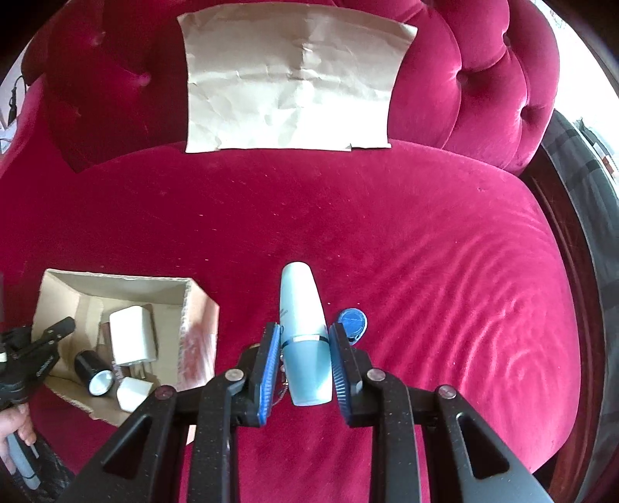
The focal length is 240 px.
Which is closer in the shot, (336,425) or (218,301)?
(336,425)

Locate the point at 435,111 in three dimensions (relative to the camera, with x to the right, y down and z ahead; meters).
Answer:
(0.215, -0.259, 0.287)

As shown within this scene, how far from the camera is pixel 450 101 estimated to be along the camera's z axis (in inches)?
10.58

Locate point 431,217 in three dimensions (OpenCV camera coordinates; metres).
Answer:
(0.153, -0.061, 0.257)

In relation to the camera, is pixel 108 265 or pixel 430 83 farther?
pixel 430 83

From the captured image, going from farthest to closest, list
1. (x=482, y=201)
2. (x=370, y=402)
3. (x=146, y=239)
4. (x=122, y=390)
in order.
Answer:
1. (x=482, y=201)
2. (x=146, y=239)
3. (x=122, y=390)
4. (x=370, y=402)

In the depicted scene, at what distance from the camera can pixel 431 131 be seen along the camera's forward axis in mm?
321

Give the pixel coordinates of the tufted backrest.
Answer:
(483,77)

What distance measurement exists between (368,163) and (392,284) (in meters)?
0.172

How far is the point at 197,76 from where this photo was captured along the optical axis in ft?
0.759

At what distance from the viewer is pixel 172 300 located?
187 millimetres

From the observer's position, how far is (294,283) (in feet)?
0.485

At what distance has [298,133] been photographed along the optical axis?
298 millimetres

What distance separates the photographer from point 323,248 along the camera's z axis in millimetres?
235

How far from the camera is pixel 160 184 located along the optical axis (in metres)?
0.267

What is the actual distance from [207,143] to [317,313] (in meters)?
0.305

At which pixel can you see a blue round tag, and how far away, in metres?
(351, 320), 0.202 metres

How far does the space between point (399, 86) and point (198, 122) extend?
30.7 cm

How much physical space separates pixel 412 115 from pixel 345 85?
122 mm
